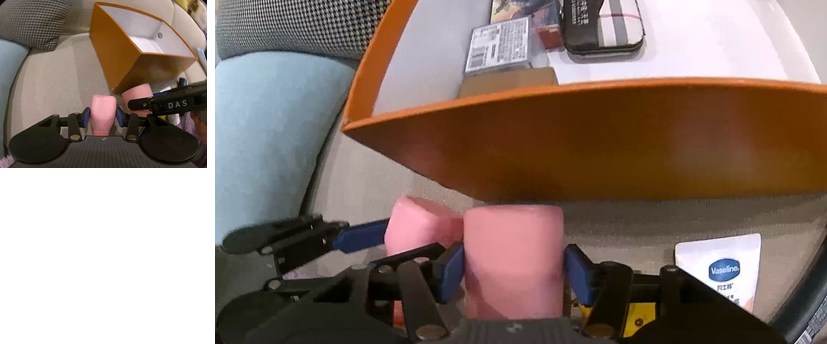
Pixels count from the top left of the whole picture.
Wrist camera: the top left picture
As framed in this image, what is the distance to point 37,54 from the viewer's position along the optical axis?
188mm

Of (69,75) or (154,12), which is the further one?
(154,12)

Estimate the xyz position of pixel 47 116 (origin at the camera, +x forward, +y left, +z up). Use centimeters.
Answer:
(13.6, 10.0, -5.4)

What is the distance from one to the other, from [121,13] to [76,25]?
14.4 centimetres

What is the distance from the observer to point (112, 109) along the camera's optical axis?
0.125 metres

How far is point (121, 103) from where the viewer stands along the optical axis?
0.180 meters

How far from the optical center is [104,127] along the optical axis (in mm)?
120

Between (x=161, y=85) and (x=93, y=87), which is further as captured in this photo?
(x=161, y=85)

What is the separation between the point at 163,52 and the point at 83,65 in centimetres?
29.6

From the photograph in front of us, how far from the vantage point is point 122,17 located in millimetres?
234

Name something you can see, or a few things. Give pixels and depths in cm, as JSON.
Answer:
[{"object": "beige sofa seat", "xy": [58, 80], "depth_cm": 17.2}]

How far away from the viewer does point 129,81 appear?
152mm

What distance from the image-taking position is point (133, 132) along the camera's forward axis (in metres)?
0.064

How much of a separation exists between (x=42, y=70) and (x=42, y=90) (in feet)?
0.162

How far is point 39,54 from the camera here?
189 millimetres

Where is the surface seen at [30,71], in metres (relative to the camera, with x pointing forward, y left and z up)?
(0.164, 0.167, 0.031)

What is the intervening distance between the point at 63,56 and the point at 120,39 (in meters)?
0.143

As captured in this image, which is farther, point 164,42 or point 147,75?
point 164,42
